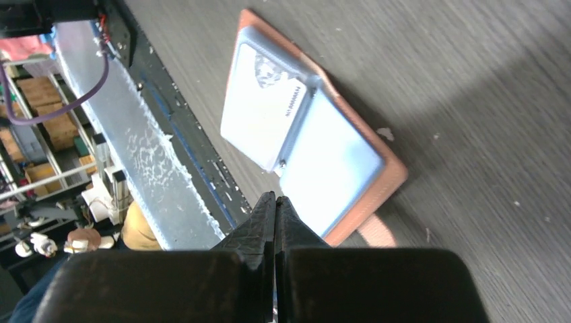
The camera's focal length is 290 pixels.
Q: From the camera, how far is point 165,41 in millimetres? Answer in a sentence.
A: It's 312 millimeters away.
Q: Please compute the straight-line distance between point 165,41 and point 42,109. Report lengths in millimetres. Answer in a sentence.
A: I'd say 4083 millimeters.
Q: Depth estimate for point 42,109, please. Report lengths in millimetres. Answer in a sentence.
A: I'd estimate 3360 millimeters.
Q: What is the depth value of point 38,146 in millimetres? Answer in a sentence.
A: It's 3056 millimeters away.
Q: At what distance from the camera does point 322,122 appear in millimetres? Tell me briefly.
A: Around 176 millimeters.
